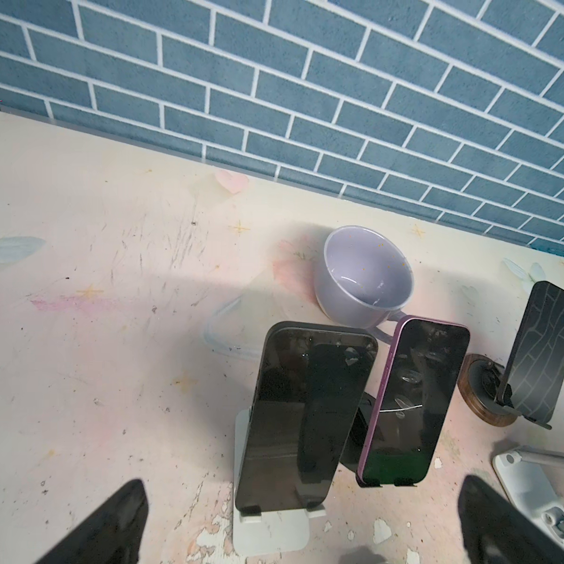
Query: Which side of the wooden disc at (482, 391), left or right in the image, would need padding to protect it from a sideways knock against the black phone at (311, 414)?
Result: left
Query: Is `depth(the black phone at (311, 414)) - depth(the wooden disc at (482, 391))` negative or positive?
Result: negative
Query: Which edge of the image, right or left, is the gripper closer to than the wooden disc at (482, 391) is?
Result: left
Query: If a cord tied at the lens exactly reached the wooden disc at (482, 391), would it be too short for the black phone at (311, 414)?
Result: no
